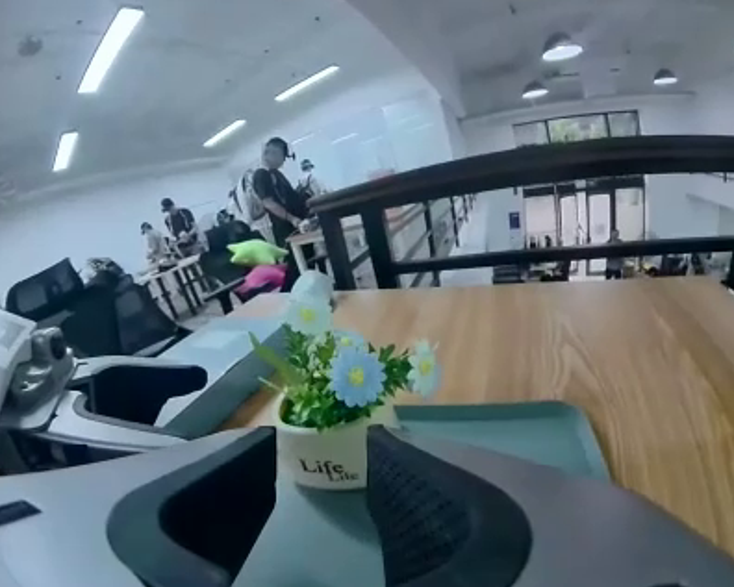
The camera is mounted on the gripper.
- Let me know the depth of point (x=288, y=128). Answer in m. Number only.
= 4.92
- How far away from the viewer does point (x=69, y=297) sit? Answer in m. Number only.
= 0.71
- Along the optical axis, what's the offset from point (x=238, y=243) to point (x=366, y=45)? Answer in m. Number only.
= 2.00
- How far into the scene is point (x=555, y=213), counting from the camera? Answer in m. Number only.
= 5.90
- Tell me if point (x=95, y=237) is farther away than point (x=106, y=112).
= Yes.
- How far apart, point to point, are point (x=95, y=237) and point (x=555, y=213)? Answer in m. Number only.
= 9.41
- How far from point (x=106, y=112) is point (x=238, y=243)? Answer in m. Number only.
= 4.31
- how far away is point (x=366, y=45) from point (x=69, y=297)
Answer in m. Number only.
= 5.18
